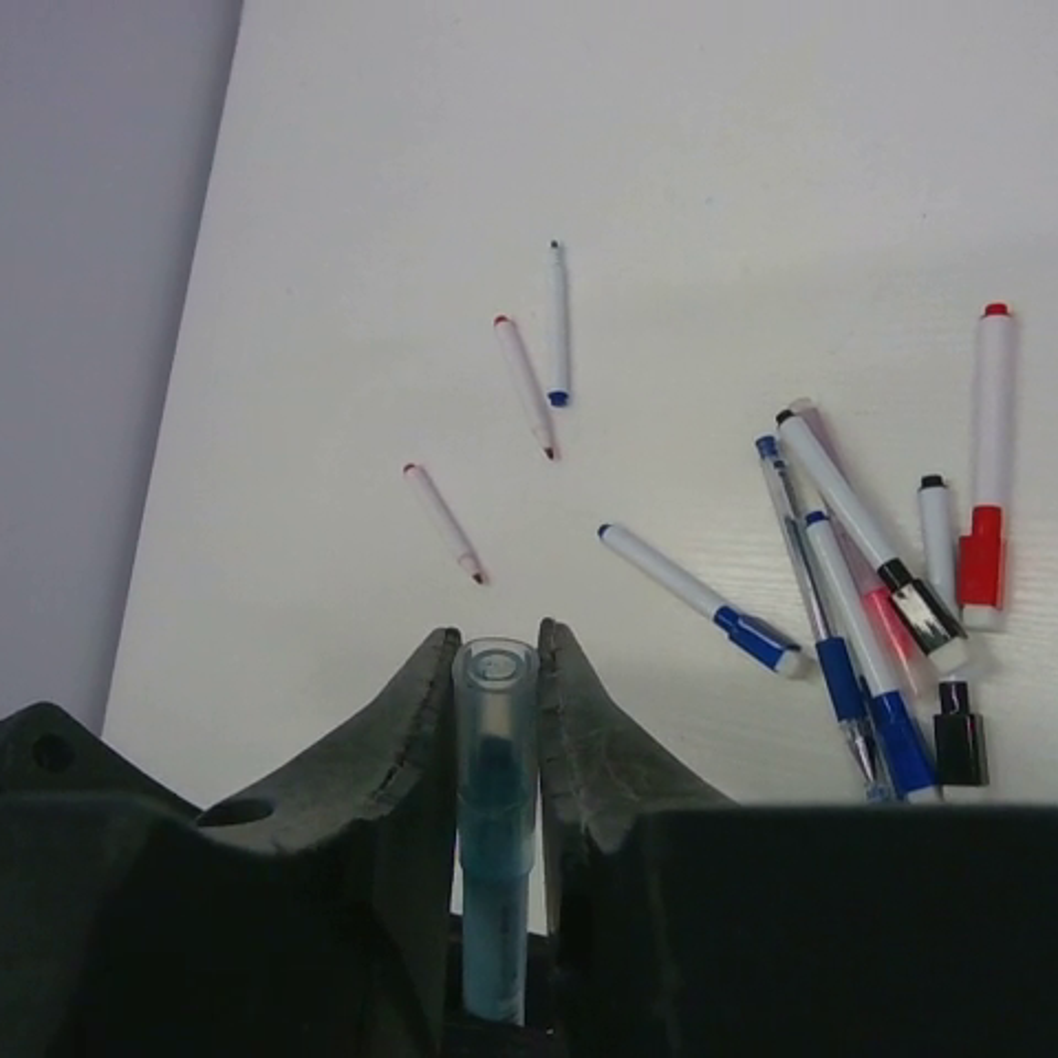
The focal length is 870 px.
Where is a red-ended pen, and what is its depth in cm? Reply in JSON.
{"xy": [997, 336], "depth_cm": 29.2}
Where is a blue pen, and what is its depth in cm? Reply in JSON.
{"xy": [765, 644], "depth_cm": 32.1}
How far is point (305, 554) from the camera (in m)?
0.533
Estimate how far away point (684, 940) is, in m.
0.031
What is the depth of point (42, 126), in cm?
63.0
